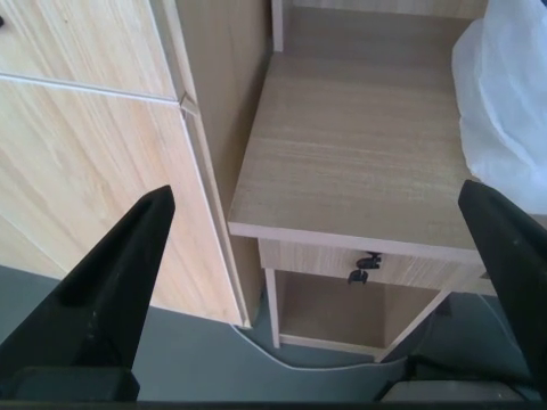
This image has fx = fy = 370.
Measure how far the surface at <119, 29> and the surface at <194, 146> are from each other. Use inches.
5.5
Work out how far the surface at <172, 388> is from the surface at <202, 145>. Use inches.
30.3
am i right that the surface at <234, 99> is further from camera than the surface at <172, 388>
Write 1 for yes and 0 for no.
0
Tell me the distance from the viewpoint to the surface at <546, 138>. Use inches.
15.0
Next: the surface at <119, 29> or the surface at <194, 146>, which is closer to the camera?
surface at <119, 29>
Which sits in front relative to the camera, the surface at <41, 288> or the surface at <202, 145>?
surface at <202, 145>
